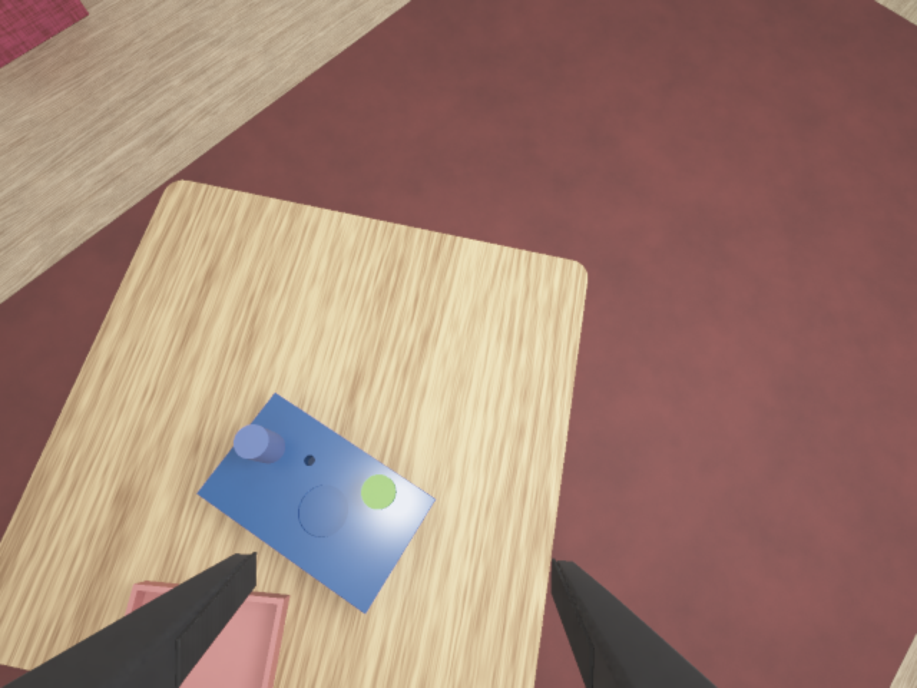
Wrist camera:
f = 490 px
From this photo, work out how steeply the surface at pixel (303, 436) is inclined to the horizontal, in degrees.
0
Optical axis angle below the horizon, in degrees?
72
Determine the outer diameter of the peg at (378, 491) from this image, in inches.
0.9
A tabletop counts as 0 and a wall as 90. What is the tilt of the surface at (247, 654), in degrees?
0
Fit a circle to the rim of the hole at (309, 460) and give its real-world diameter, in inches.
0.3
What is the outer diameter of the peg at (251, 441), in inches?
0.9
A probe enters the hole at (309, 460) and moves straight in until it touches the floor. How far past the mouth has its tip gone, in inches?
0.5
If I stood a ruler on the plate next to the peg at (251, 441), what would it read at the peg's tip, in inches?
1.5
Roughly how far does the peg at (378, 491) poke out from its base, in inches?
0.5
